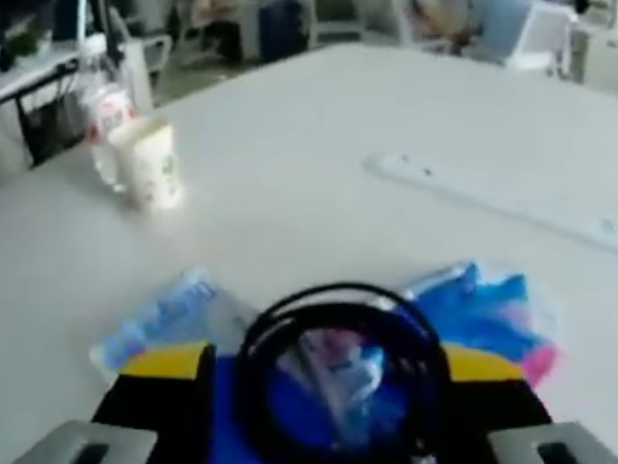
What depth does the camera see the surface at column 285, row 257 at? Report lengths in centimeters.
Estimated at 28.6 centimeters.
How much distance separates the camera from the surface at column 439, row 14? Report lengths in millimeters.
Estimated at 1834 millimeters.
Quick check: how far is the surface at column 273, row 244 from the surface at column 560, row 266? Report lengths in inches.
9.3 inches or so.
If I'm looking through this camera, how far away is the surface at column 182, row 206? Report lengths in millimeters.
The depth is 353 millimeters.
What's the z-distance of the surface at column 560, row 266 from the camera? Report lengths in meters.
Close to 0.243 meters.
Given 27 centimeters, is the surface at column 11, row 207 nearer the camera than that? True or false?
false
